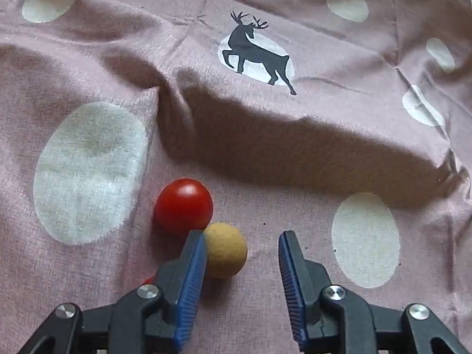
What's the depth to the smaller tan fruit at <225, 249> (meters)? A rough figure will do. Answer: Its depth is about 0.12 meters.
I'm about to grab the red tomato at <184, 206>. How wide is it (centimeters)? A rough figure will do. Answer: Just about 3 centimeters.
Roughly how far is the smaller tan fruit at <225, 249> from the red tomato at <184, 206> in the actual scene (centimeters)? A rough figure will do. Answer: Estimated: 3 centimeters.
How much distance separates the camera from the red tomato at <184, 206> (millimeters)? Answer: Roughly 127 millimeters from the viewpoint.
